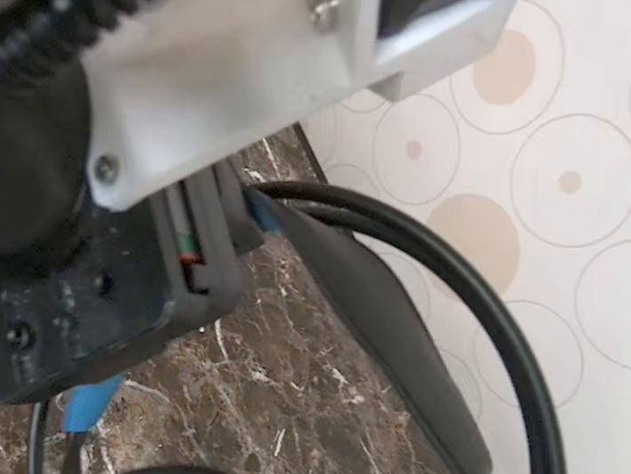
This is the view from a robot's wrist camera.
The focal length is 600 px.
How far into the scene is point (577, 102), counting from the camera, in m?
0.559 metres.
Looking at this photo, would you say point (100, 215) is nearer to the camera than point (328, 203)? (yes/no)
Yes.
Is point (585, 394) at less than 1 metre from the camera? (yes/no)
Yes.
In three-dimensional space, how far apart are point (100, 215) and point (580, 459), in m?
0.582 metres.
